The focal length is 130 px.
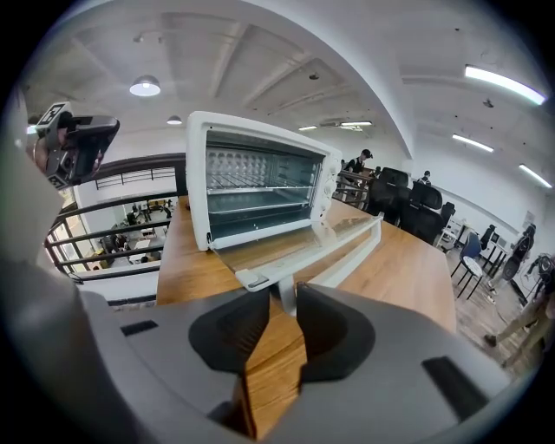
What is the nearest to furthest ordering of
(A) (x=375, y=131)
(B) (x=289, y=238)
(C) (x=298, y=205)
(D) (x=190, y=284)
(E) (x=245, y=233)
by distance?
(D) (x=190, y=284) < (E) (x=245, y=233) < (B) (x=289, y=238) < (C) (x=298, y=205) < (A) (x=375, y=131)

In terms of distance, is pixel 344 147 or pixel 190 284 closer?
pixel 190 284

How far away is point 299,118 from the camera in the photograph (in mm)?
5221

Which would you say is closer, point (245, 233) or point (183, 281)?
point (183, 281)

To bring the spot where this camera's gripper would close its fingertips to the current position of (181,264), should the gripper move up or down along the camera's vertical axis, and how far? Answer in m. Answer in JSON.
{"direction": "down", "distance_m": 0.039}

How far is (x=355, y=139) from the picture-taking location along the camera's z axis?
14.305 ft

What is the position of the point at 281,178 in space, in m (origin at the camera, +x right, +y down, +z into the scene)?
(0.002, -0.177, 0.536)

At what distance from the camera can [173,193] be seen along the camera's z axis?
0.67 meters

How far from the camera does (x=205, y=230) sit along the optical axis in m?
0.24

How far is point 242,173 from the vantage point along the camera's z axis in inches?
18.82

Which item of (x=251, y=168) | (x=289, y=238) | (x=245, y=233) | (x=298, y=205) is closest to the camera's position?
(x=245, y=233)

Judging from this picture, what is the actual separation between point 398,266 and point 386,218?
1391mm

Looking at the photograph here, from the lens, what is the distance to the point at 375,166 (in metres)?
4.15

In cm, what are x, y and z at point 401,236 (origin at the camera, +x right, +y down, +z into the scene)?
(59.6, 8.0, 51.4)

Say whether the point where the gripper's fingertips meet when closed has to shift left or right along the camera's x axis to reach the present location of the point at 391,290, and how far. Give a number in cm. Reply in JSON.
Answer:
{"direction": "right", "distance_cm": 26.3}

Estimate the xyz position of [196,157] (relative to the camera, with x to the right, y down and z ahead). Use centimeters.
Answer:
(-13.1, -9.8, 17.2)

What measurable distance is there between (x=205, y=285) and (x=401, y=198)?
1721 mm

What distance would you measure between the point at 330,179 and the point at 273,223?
0.23m

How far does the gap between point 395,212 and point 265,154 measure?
1.55 meters

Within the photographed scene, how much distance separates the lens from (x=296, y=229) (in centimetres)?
41.4

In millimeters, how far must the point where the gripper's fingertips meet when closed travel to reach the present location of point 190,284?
188

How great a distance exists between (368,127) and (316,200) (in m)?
5.81

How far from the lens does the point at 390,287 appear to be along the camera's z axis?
0.773ft

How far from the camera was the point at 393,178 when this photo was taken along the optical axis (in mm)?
1135

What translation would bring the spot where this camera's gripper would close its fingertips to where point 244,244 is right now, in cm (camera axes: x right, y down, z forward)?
(-8.4, 0.8, 20.7)

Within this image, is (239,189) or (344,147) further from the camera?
(344,147)

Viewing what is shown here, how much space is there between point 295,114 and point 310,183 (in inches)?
256.57
